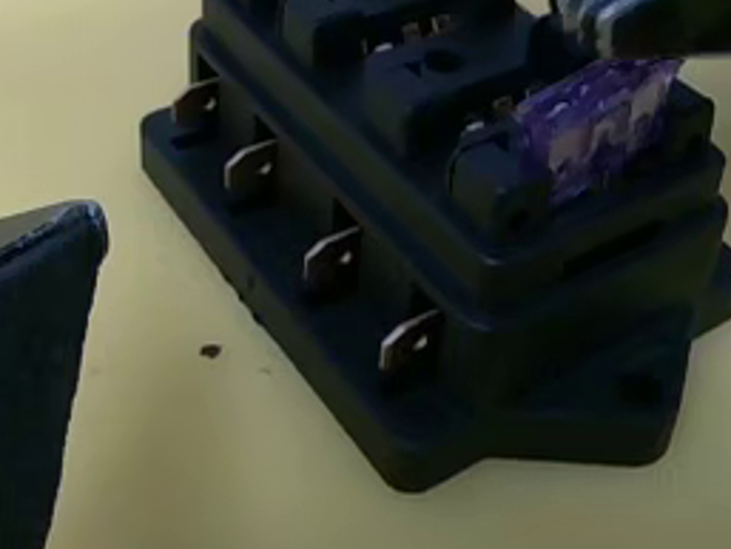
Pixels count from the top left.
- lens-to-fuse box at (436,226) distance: 114 millimetres
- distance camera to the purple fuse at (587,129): 111 millimetres
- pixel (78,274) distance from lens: 100 millimetres
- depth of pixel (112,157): 161 millimetres
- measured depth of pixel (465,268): 114 millimetres
